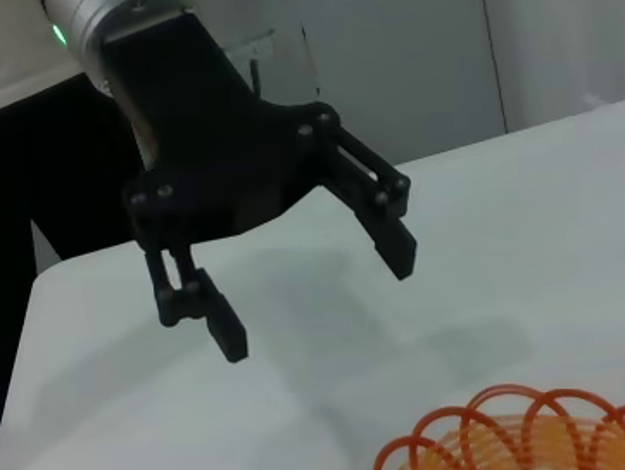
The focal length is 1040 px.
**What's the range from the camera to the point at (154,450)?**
Approx. 54.0 cm.

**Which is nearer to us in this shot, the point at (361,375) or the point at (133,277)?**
The point at (361,375).

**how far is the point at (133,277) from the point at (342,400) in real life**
Approx. 23.8 cm.

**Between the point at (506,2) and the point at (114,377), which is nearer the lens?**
The point at (114,377).

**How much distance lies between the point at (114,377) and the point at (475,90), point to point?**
Approx. 125.5 cm.

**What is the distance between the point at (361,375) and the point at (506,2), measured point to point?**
Approx. 113.6 cm.

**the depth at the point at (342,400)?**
Approx. 54.3 cm.

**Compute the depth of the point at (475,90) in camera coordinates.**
Approx. 176.0 cm.

